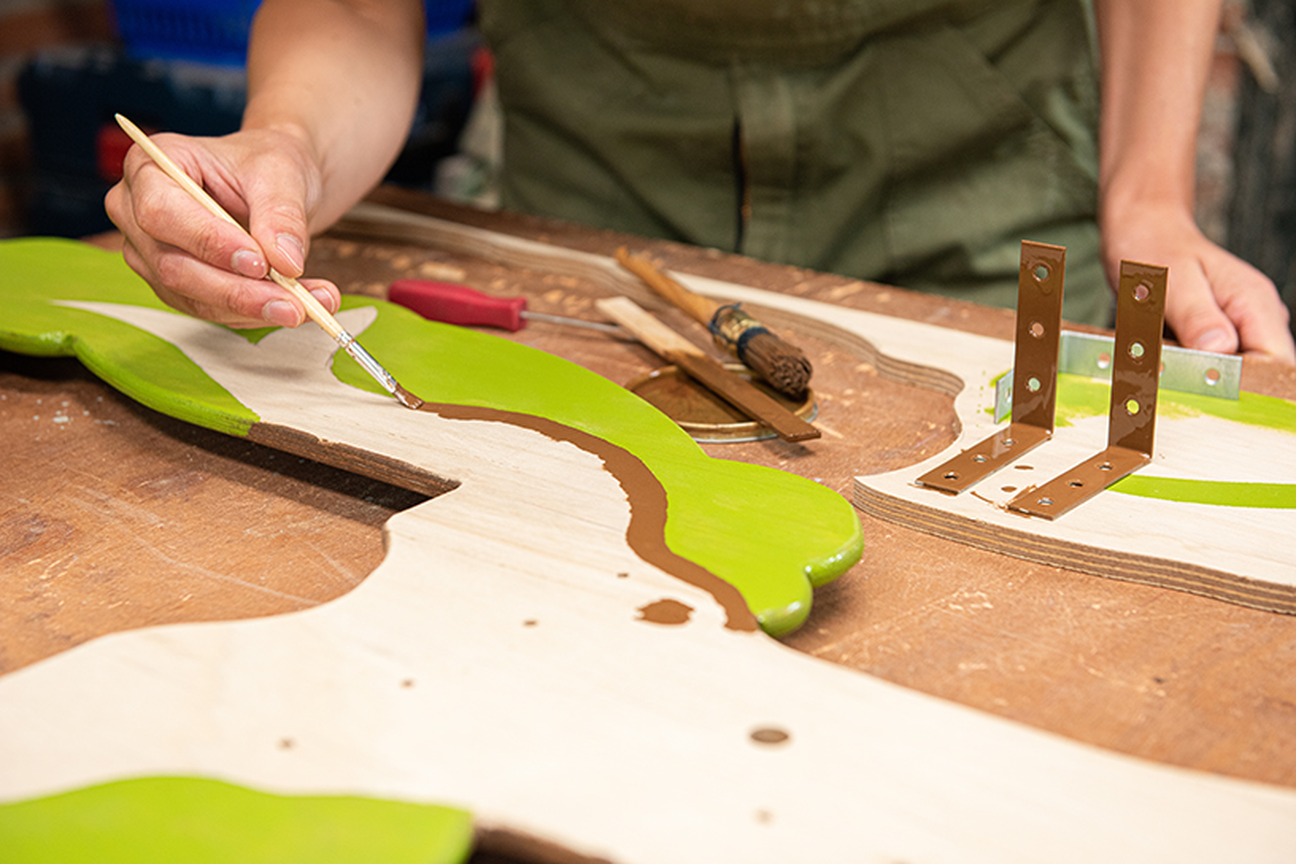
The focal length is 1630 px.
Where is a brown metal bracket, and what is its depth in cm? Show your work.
Pixel: (1123, 397)
Endpoints: (1053, 518), (1164, 270)
Apparent span = √((1164 − 1053)² + (518 − 270)²) = 272 px
Real span ≈ 11.7 cm
Distance from the camera = focal length × real span ÷ apparent span = 1630 × 11.7 ÷ 272 = 70.1 cm
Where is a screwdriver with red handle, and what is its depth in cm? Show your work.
Pixel: (477, 308)
Endpoints: (388, 293), (632, 337)
Apparent span = √((632 − 388)² + (337 − 293)²) = 248 px
Real span ≈ 13.7 cm
Distance from the camera = focal length × real span ÷ apparent span = 1630 × 13.7 ÷ 248 = 90.0 cm
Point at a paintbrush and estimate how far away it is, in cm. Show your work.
Pixel: (278, 277)
Endpoints: (116, 115), (415, 407)
Apparent span = √((415 − 116)² + (407 − 115)²) = 418 px
Real span ≈ 19.4 cm
Distance from the camera = focal length × real span ÷ apparent span = 1630 × 19.4 ÷ 418 = 75.7 cm
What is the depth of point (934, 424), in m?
0.787
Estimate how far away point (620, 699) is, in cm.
56.3
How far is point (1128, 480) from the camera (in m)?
0.702
